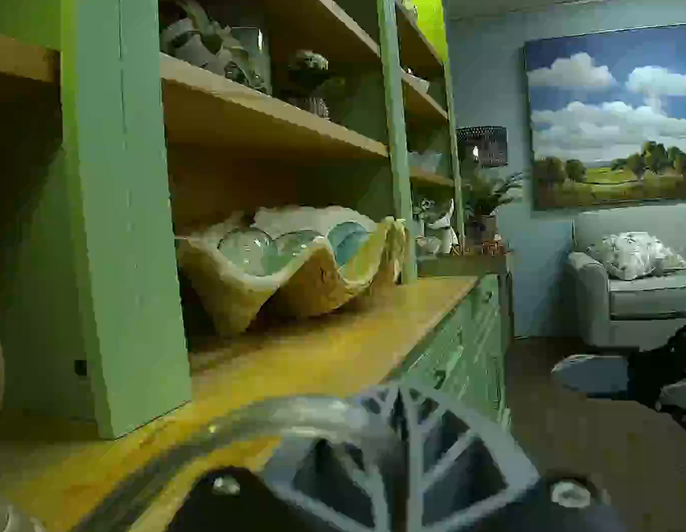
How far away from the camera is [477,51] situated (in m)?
3.307

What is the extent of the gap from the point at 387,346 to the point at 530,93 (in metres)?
3.126

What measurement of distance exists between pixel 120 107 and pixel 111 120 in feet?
0.053

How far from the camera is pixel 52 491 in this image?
1.032ft

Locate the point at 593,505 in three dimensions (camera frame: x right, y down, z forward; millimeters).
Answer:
(38, 37, 70)

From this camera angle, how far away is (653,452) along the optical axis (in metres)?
1.607

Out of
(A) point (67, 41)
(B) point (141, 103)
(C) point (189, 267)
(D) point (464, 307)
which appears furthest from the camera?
(D) point (464, 307)

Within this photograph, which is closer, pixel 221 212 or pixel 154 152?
pixel 154 152

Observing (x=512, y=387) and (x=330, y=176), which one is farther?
(x=512, y=387)

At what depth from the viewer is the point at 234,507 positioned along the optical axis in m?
0.074

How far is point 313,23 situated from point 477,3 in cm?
271.3

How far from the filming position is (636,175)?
118.52 inches

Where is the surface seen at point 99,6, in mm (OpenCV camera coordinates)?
(-210, -218, 396)

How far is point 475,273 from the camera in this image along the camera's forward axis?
131.3 centimetres

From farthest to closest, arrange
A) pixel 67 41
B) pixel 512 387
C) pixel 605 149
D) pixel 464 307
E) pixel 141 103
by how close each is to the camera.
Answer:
pixel 605 149, pixel 512 387, pixel 464 307, pixel 141 103, pixel 67 41

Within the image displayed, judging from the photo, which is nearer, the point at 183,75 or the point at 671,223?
the point at 183,75

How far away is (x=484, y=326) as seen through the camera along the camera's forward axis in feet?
5.032

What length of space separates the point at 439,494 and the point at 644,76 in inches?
145.71

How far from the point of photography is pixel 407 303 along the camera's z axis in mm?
947

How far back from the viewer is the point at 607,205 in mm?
3092

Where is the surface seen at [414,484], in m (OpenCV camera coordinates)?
(0.011, 0.036, 0.079)

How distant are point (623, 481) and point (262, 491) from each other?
5.909ft

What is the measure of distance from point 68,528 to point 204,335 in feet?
1.774
